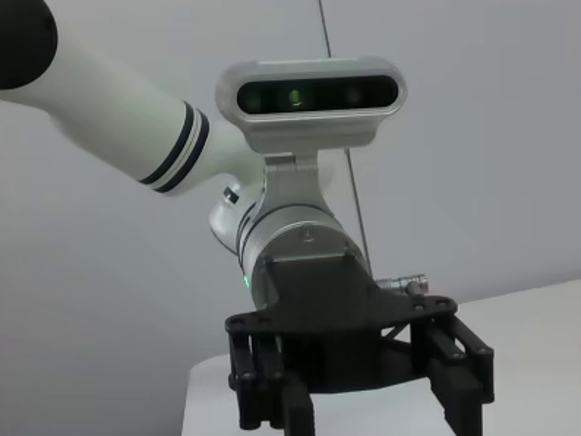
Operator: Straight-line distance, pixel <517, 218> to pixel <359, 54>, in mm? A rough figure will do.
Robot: 233 millimeters
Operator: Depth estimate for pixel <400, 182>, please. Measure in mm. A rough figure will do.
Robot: 889 millimeters
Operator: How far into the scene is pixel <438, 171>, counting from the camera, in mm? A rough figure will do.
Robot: 890 millimeters
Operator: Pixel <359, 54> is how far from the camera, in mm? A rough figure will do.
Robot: 865 millimeters
